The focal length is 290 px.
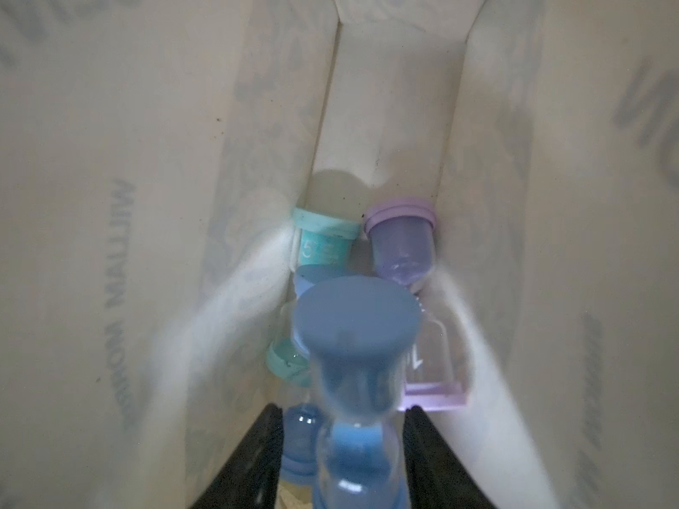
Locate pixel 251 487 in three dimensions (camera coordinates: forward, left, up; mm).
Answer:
(73, 22, -55)

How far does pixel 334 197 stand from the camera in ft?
0.630

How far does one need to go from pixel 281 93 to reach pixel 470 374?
0.500 ft

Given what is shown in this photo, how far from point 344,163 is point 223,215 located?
3.68 inches

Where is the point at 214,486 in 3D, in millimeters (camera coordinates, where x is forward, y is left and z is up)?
(66, 29, -50)

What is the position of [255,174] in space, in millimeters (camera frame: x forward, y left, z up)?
(136, 40, 35)

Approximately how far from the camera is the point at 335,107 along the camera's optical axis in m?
0.185

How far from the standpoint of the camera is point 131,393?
0.325 feet

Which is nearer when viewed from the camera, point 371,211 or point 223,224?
point 223,224

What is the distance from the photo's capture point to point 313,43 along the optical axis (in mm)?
153

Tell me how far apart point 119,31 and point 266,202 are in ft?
0.284

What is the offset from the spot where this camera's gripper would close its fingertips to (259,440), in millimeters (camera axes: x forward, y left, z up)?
(-14, 26, 2)

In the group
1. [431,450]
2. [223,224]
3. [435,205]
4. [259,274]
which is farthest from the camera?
[435,205]

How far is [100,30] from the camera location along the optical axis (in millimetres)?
64

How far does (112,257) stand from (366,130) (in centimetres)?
14.9

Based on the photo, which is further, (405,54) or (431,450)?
(405,54)

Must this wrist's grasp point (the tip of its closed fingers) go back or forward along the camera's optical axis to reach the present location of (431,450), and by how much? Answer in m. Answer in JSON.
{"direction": "back", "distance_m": 0.019}

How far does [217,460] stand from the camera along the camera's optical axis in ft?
0.510

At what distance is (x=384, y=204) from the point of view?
0.157 metres

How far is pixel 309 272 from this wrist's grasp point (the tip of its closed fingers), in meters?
0.091

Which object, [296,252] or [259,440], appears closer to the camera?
[259,440]

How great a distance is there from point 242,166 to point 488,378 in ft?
0.443

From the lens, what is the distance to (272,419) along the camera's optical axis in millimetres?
92

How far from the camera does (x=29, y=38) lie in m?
0.055

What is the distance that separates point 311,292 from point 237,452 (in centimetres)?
5.0

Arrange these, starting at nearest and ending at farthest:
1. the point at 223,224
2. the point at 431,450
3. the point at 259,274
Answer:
1. the point at 431,450
2. the point at 223,224
3. the point at 259,274

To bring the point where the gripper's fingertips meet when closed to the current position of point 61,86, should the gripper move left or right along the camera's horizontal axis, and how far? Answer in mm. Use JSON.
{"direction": "left", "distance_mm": 61}
